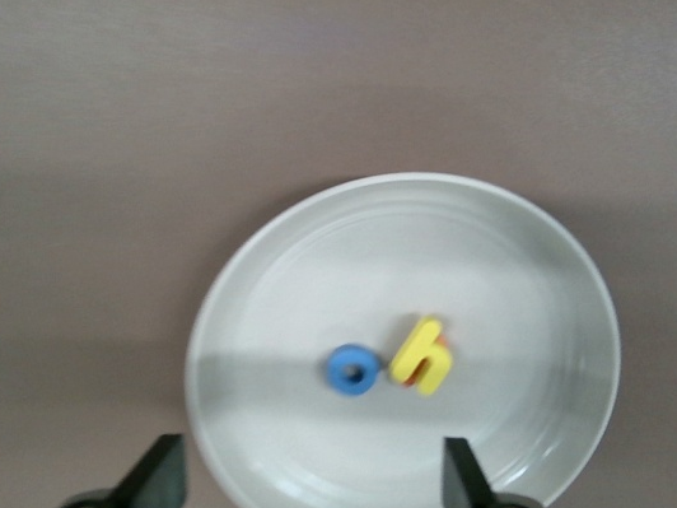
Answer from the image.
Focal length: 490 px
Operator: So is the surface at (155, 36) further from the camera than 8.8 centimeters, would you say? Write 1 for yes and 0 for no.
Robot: 1
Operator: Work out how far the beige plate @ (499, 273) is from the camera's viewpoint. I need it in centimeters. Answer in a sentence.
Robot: I'd estimate 23.2 centimeters.
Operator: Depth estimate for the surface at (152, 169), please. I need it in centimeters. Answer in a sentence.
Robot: That's 22.7 centimeters.
